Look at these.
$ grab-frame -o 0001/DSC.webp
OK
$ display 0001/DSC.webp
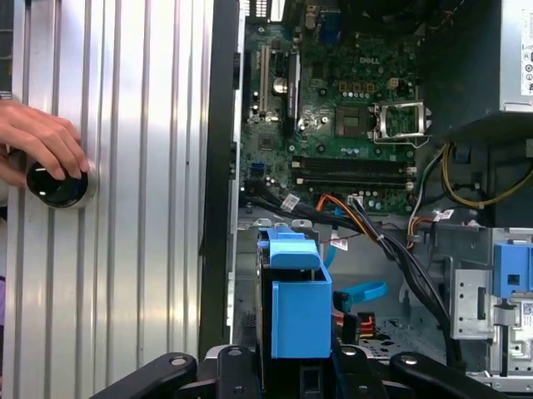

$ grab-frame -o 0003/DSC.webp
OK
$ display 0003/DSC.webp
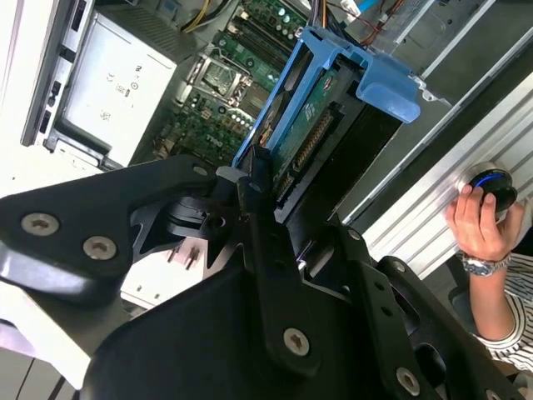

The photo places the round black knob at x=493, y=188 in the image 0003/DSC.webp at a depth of 18.9 in.
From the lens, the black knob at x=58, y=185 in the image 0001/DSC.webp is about 15.2 in away.
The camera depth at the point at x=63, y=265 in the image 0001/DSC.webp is 17.1 in.
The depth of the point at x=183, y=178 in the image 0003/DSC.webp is 4.0 in.
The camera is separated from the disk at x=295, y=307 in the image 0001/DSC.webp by 4.3 in.
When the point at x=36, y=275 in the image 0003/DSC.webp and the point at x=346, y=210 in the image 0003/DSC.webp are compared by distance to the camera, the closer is the point at x=36, y=275 in the image 0003/DSC.webp.
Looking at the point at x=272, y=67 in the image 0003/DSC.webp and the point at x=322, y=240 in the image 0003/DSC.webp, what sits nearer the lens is the point at x=322, y=240 in the image 0003/DSC.webp.
